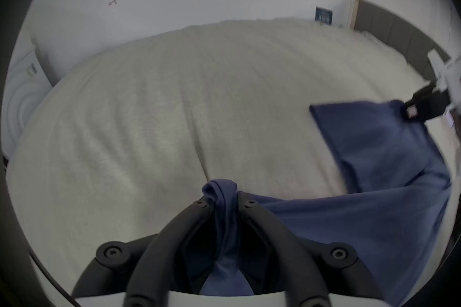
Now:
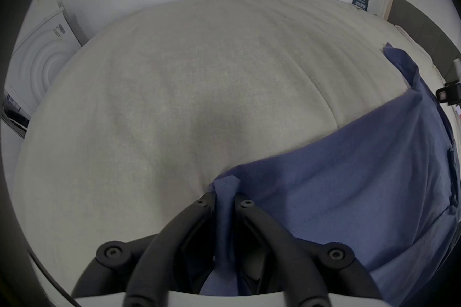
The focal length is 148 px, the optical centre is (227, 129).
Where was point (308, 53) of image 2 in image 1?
[216, 118]
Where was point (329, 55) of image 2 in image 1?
[250, 112]
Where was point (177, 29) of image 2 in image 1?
[107, 93]
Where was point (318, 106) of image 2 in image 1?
hidden
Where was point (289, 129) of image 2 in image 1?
hidden
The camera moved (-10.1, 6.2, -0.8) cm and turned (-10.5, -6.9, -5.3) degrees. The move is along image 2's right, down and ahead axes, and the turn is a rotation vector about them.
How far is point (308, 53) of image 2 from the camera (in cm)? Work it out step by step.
Same point in image 1: (216, 118)
Lens distortion: too large to triangulate
Depth ≈ 16.7 cm
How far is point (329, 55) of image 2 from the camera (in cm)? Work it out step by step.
Same point in image 1: (250, 112)
Lens distortion: too large to triangulate
Depth ≈ 16.5 cm
